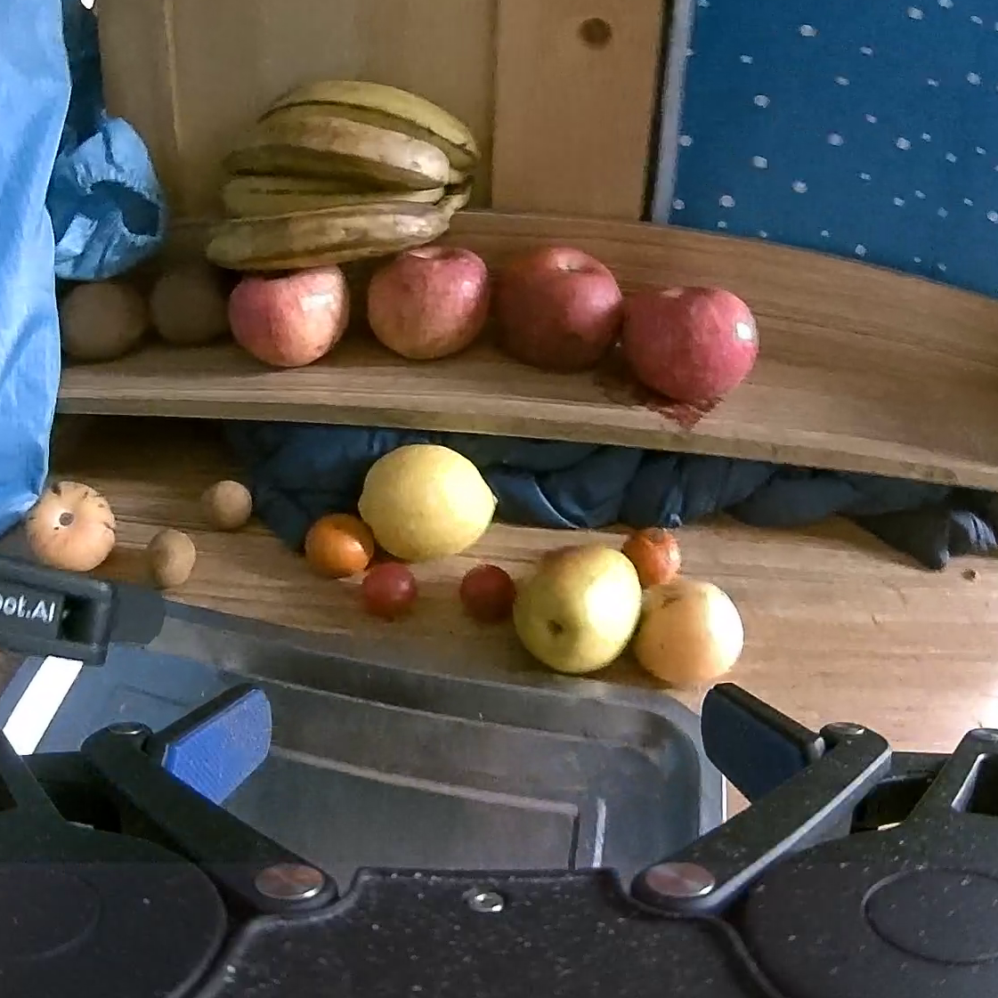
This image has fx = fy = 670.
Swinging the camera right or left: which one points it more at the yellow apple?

right

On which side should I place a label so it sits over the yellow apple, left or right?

right

